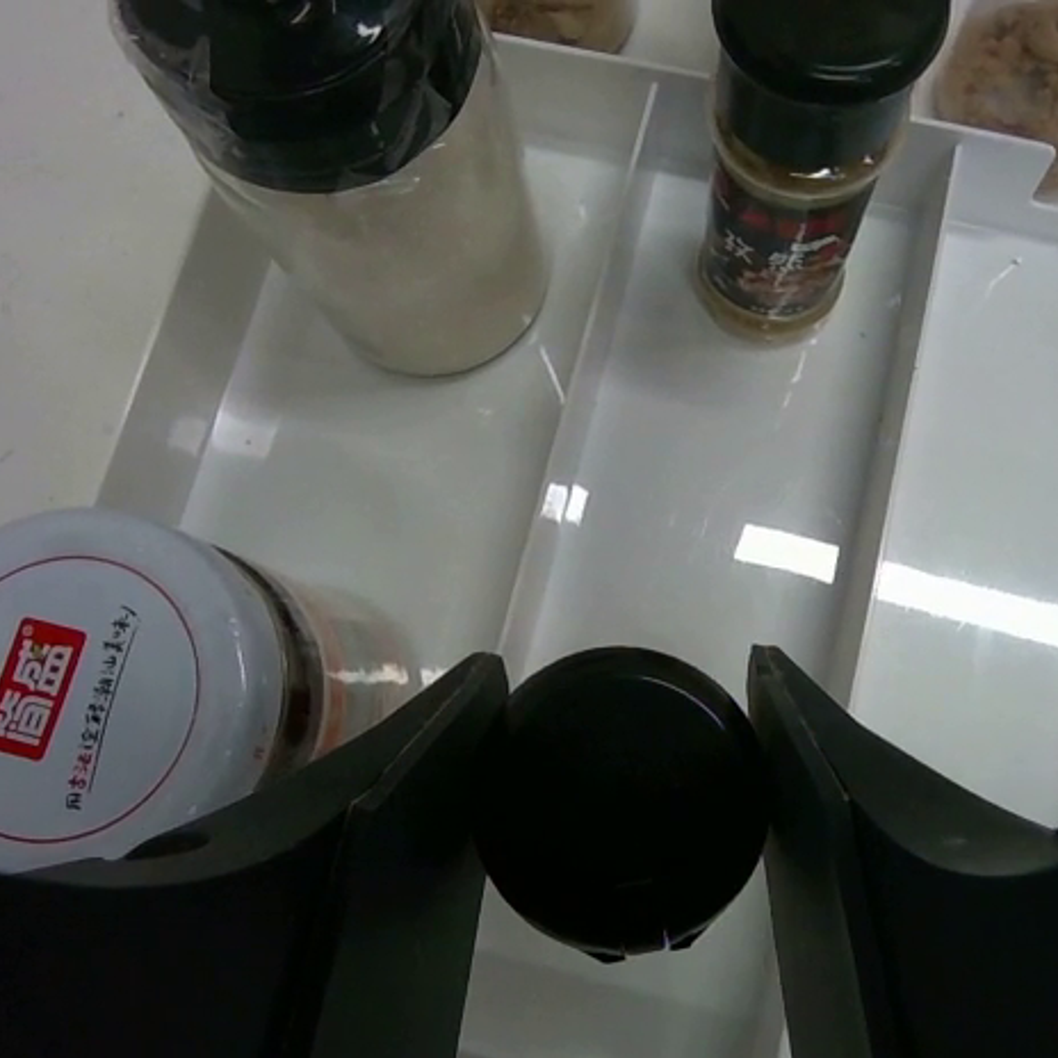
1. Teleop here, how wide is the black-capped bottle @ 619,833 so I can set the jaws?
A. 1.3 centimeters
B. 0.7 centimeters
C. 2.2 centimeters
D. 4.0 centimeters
D
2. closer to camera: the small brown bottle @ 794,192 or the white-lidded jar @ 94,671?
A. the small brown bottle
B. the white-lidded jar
B
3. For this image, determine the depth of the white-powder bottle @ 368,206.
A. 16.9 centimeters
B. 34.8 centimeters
A
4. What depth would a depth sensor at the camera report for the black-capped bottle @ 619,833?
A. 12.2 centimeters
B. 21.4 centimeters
A
